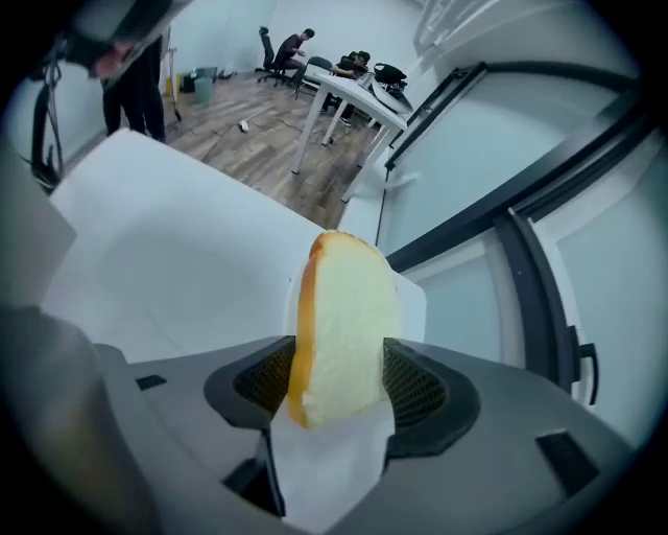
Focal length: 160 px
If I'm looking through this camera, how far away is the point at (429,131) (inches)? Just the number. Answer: 48
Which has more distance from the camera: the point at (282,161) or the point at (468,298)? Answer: point at (282,161)
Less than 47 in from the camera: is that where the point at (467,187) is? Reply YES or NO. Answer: YES
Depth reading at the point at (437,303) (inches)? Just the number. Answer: 22
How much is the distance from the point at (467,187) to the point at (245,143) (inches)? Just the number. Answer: 67
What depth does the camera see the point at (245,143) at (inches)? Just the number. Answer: 43
